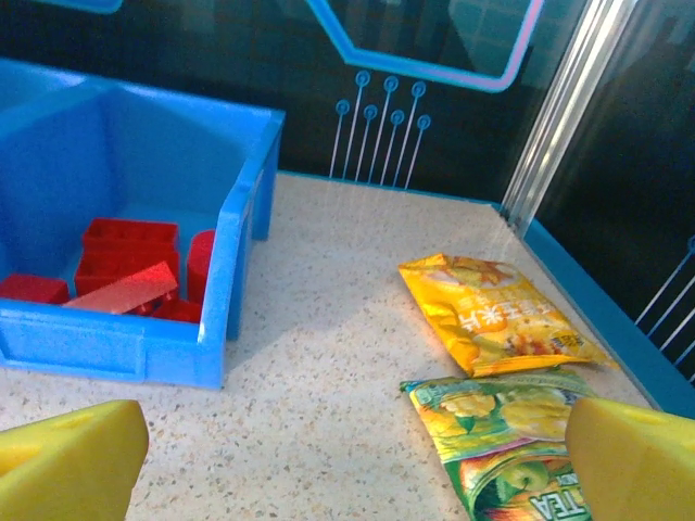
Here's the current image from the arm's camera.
[request] Is the red lego at (33, 288) further left than the gripper is? (yes/no)
[reply] Yes
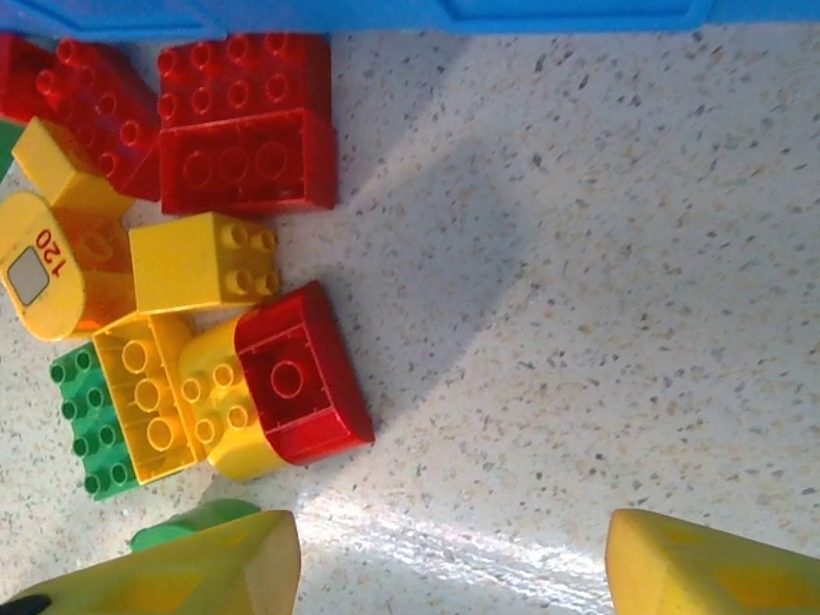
[request] Is the curved green lego at (216, 512) further left than the gripper is? (yes/no)
[reply] Yes
